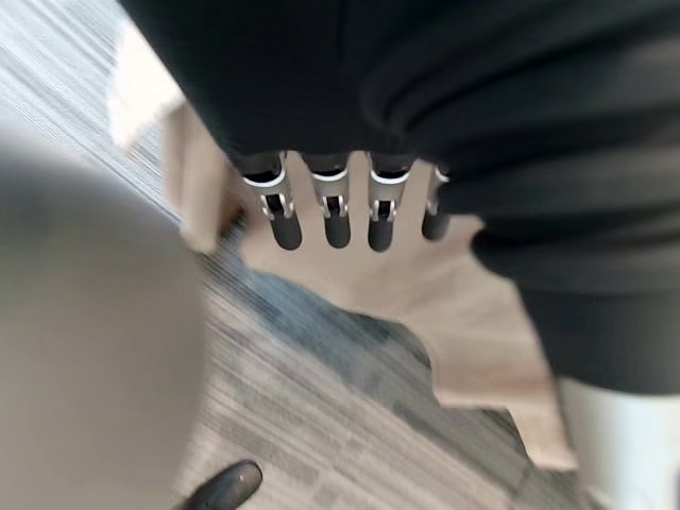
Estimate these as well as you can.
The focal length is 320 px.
Estimate depth: pixel x=616, y=279. Answer in mm. Roughly is fine. Number only.
59
I wonder if pixel x=222, y=451 is further away from the camera than pixel x=368, y=398. Yes or no?
no
Relative to the camera, is pixel x=233, y=437 farther off than pixel x=181, y=62? Yes or no?
yes
How much distance lies between pixel x=235, y=86 and pixel x=616, y=279, point to point, in mm? Roughly is fine. Number only.
85
the depth at pixel x=235, y=86, in mm? Roughly is fine. Number only.
70
camera to pixel x=579, y=388 distance pls
Answer in mm. Roughly is fine. Number only.
88
Measure pixel x=579, y=388 to pixel x=368, y=398, straight line. Answer in mm. Roughly is fine. Number only.
641
